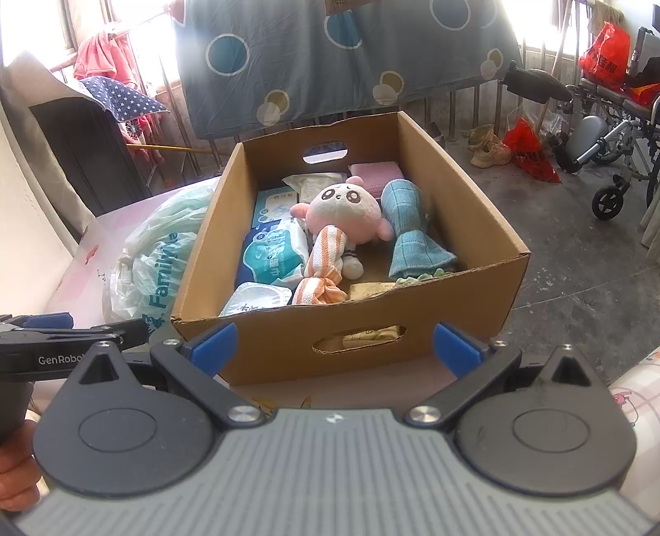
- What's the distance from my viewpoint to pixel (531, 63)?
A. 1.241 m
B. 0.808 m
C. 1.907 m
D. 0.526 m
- A. 1.241 m
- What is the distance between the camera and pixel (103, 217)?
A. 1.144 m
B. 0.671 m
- B. 0.671 m
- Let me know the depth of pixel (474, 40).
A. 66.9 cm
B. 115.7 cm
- B. 115.7 cm
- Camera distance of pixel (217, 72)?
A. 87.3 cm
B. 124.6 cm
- B. 124.6 cm
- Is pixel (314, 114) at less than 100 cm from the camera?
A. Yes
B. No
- B. No
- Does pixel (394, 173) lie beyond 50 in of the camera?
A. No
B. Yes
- A. No
